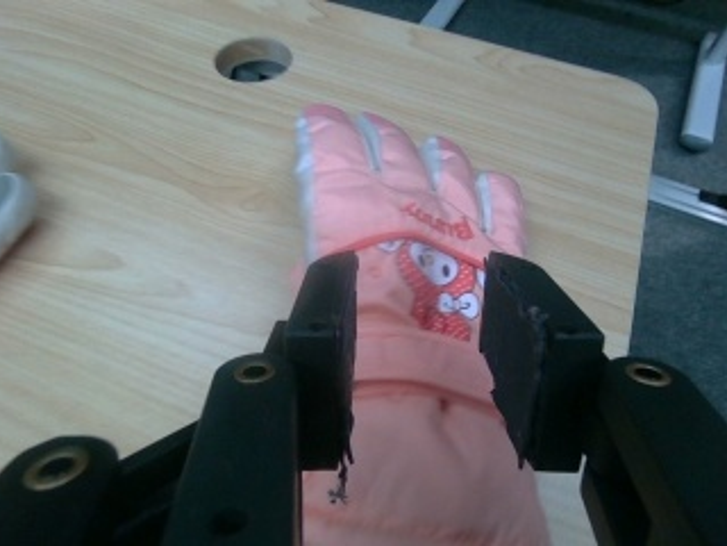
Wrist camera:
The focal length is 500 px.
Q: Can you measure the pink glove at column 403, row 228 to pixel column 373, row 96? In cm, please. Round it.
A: 15
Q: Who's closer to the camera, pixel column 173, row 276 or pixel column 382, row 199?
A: pixel column 382, row 199
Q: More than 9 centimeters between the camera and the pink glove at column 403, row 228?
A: Yes.
